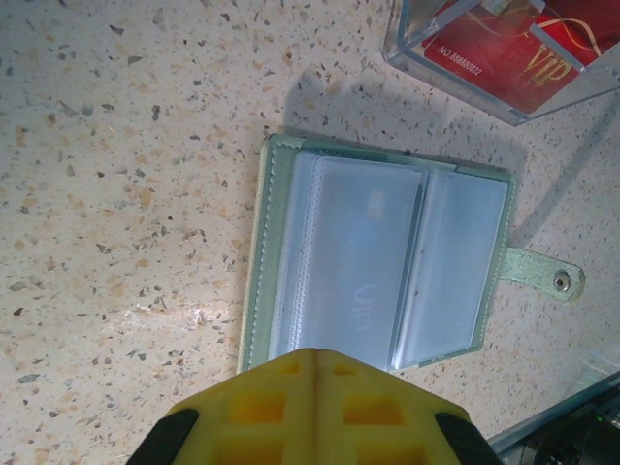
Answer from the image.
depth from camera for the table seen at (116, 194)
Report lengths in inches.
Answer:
Roughly 4.2in
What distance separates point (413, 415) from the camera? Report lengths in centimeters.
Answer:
Roughly 6.3cm
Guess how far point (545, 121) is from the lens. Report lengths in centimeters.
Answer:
Roughly 22.1cm
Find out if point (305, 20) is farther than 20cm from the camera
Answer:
No
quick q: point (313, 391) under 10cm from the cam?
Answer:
Yes
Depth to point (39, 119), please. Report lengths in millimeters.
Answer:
Roughly 93mm
